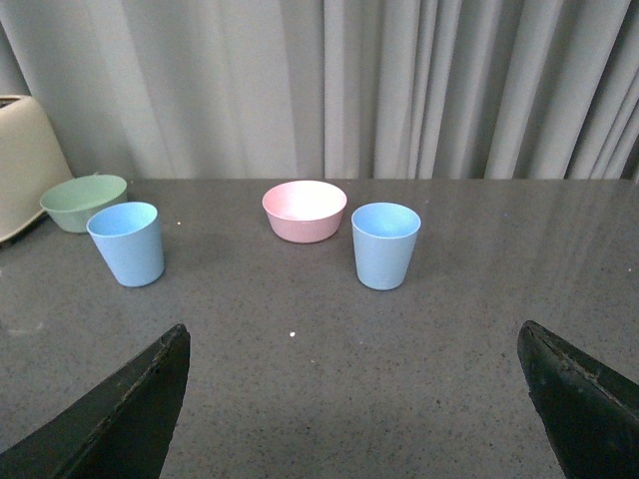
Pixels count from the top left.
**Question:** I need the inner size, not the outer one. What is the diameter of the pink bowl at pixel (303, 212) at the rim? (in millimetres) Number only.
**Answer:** 113

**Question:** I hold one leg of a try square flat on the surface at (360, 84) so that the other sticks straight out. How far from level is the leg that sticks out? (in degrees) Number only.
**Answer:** 4

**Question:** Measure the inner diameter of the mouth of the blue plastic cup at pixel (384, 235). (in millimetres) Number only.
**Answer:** 72

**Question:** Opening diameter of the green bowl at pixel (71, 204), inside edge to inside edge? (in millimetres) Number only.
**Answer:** 112

